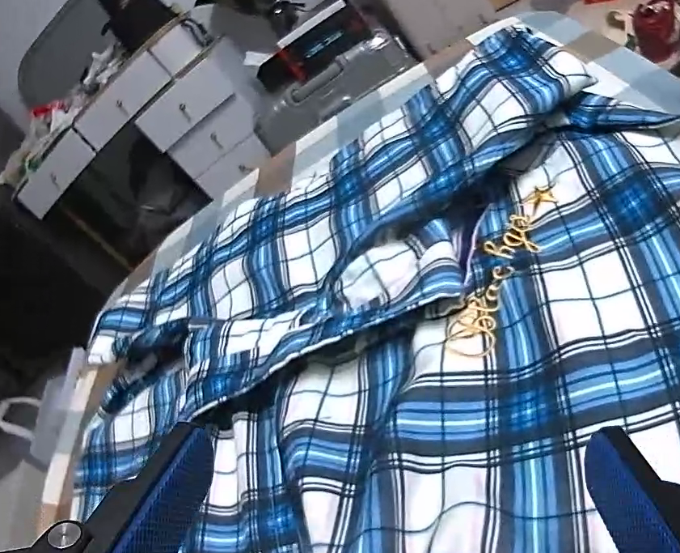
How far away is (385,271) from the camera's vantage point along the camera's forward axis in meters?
0.315

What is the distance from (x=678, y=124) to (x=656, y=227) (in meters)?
0.087

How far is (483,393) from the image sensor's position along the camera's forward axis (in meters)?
0.224

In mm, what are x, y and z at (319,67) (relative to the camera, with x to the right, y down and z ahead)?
(-62, -535, 1209)

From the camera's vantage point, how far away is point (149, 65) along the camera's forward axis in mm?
1361

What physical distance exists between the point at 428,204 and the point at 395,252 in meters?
0.038

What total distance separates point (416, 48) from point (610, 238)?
130.3 cm

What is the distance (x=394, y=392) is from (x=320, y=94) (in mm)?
1117

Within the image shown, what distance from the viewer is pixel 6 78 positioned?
165.0 cm

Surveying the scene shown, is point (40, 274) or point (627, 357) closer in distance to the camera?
point (627, 357)

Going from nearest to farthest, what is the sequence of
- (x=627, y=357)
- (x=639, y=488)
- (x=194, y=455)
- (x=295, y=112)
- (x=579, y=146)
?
(x=639, y=488) < (x=194, y=455) < (x=627, y=357) < (x=579, y=146) < (x=295, y=112)

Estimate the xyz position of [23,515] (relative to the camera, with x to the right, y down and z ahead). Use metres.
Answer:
(-0.332, 0.235, 0.392)

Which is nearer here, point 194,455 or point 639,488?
point 639,488

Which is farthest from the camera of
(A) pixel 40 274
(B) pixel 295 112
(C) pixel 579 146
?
(A) pixel 40 274

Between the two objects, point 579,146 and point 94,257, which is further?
point 94,257

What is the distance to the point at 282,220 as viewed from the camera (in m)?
0.432

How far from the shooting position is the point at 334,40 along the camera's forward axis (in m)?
1.170

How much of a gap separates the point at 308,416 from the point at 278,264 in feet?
0.525

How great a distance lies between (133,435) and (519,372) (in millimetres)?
323

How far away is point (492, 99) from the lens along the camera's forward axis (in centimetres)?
32.8

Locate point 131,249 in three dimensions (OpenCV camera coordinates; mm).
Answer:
(-831, -107, 1863)

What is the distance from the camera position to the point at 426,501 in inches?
7.68

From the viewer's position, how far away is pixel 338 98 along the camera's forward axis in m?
1.248
